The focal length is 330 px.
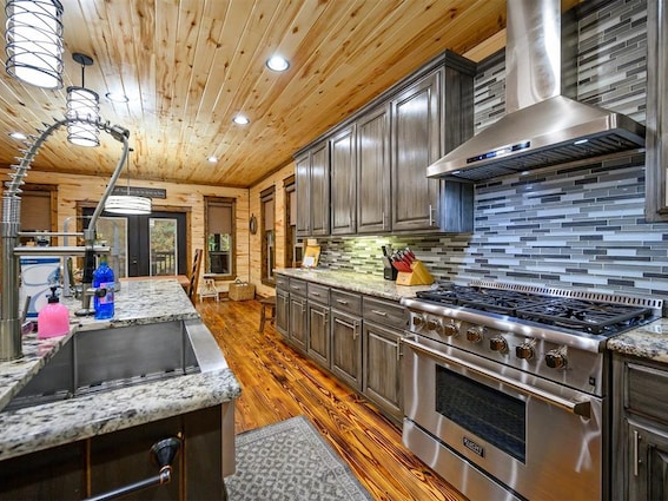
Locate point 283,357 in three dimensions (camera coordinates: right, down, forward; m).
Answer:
(-0.55, 1.15, 3.55)

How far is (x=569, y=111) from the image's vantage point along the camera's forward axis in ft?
5.04

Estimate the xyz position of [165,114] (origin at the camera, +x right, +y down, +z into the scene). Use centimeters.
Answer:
(-178, -143, 347)

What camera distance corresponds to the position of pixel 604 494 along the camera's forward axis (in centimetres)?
123

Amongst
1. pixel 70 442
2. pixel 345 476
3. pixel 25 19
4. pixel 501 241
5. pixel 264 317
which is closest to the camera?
pixel 70 442

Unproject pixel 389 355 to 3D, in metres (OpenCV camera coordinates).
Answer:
(0.37, 0.71, 2.25)

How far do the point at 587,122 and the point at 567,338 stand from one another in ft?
2.94

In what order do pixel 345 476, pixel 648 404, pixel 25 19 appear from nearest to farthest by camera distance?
1. pixel 648 404
2. pixel 25 19
3. pixel 345 476

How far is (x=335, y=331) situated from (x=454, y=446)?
1.34 metres

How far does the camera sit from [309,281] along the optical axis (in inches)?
129

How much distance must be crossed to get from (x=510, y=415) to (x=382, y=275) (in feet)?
6.36

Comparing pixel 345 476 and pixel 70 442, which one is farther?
pixel 345 476

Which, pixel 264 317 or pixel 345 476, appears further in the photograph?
pixel 264 317

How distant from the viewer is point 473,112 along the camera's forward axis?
2335 mm

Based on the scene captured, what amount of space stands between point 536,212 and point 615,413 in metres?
1.18

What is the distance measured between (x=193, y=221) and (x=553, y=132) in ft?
22.2

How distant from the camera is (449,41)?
2341mm

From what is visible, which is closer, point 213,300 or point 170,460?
point 170,460

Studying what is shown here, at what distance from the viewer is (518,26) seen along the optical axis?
180cm

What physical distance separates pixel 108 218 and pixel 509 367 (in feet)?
23.5

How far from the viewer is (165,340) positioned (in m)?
1.51

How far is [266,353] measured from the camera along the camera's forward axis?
3704 mm

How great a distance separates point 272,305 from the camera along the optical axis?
4449 millimetres
